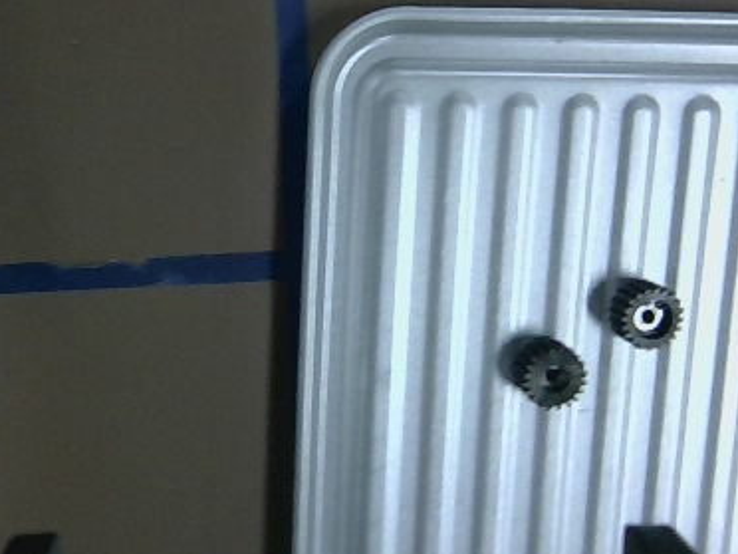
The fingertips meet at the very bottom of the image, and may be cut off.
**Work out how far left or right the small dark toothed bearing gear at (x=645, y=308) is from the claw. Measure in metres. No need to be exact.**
Right: 0.11 metres.

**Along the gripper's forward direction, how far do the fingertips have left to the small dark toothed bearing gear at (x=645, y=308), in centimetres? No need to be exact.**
14 centimetres.

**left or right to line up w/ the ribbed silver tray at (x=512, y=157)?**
Right.

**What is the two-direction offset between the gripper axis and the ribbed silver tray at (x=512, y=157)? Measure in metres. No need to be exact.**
Right: 0.07 metres; up: 0.06 metres.

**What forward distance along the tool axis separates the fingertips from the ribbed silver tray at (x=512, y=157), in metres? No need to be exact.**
0.15 metres.

